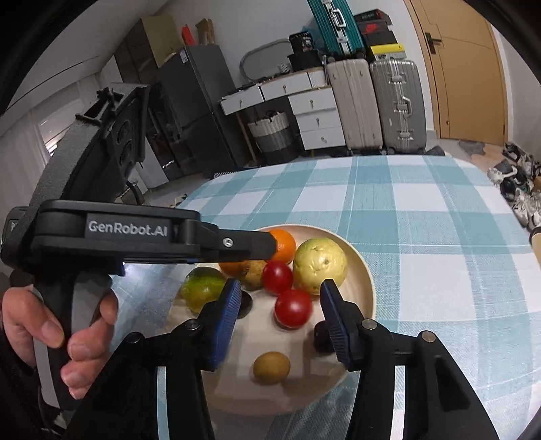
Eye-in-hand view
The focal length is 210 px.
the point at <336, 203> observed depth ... 29.8 centimetres
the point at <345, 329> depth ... 7.6 centimetres
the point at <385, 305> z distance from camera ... 16.1 centimetres
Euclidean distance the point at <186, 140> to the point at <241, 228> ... 248.5 centimetres
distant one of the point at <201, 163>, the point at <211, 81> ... the point at <201, 163>
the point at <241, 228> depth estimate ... 32.5 centimetres
